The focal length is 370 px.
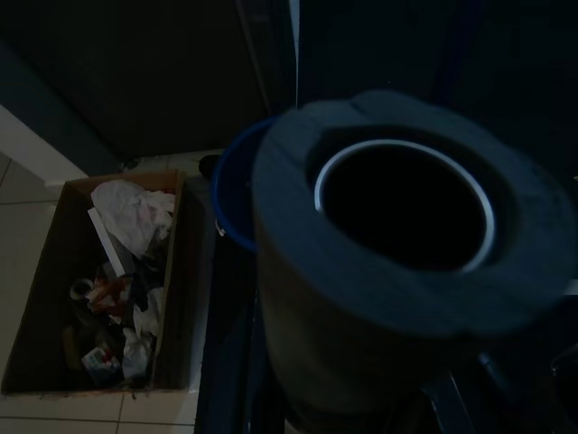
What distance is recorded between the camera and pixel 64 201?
0.817 metres

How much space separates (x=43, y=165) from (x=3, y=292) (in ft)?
1.154

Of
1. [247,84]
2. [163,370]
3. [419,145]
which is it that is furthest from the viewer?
[247,84]

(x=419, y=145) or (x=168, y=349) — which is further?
(x=168, y=349)

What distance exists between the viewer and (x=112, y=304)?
742 millimetres

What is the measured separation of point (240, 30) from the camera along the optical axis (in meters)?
0.658

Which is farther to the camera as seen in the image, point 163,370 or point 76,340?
point 76,340

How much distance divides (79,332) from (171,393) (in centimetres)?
24.7

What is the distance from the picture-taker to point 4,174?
109.1cm

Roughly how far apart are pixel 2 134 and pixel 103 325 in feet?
1.489

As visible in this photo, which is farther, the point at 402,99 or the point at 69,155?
the point at 69,155

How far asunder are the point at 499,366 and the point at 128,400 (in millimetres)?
743

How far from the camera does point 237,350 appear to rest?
0.228 ft

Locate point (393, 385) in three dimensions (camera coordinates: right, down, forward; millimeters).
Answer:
(15, 25, 53)

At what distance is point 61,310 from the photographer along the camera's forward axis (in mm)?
787

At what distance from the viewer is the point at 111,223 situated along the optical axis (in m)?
0.803

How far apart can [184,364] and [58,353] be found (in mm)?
273

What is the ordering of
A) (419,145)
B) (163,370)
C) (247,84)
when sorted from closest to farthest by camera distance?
1. (419,145)
2. (163,370)
3. (247,84)

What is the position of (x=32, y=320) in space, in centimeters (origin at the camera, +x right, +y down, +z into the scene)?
(-51.4, 21.0, 72.1)

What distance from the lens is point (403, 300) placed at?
38 mm

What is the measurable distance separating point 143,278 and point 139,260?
8.2 cm

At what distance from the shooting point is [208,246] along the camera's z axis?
2.887 feet

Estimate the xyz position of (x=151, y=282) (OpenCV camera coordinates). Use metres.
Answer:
(-0.287, 0.139, 0.748)
